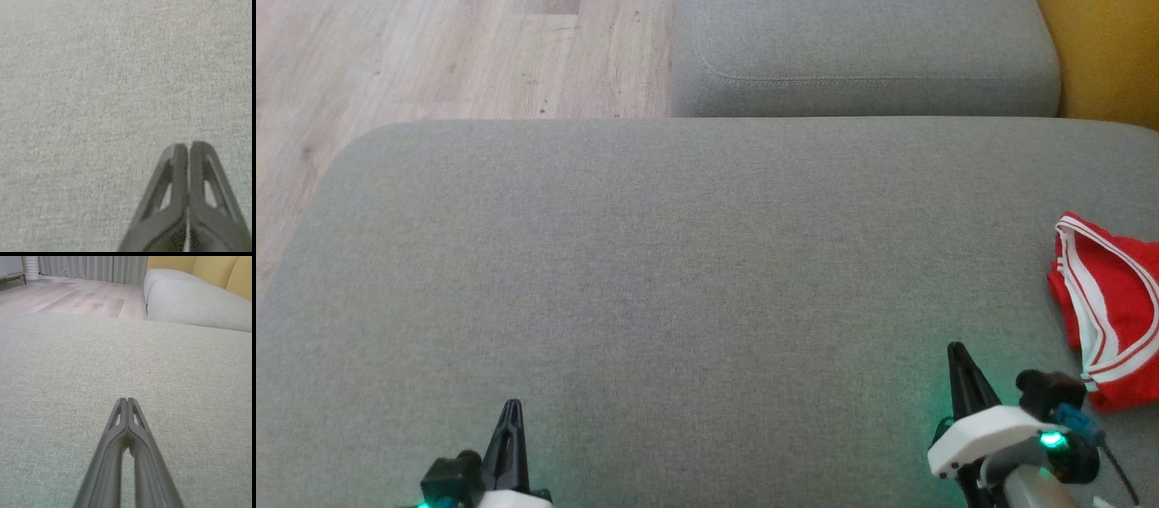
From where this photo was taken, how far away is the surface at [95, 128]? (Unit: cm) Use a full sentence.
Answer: Seen from the camera, the surface at [95, 128] lies at a depth of 19.3 cm.
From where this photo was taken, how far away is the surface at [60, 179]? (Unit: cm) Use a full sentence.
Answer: Seen from the camera, the surface at [60, 179] lies at a depth of 18.0 cm.
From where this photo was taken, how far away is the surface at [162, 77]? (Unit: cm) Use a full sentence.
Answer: Seen from the camera, the surface at [162, 77] lies at a depth of 20.3 cm.
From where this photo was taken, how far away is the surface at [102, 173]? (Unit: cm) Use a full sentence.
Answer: Seen from the camera, the surface at [102, 173] lies at a depth of 17.3 cm.
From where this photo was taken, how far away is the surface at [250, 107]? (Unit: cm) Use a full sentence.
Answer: Seen from the camera, the surface at [250, 107] lies at a depth of 16.9 cm.
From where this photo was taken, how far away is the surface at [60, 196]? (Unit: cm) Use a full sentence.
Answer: Seen from the camera, the surface at [60, 196] lies at a depth of 17.3 cm.
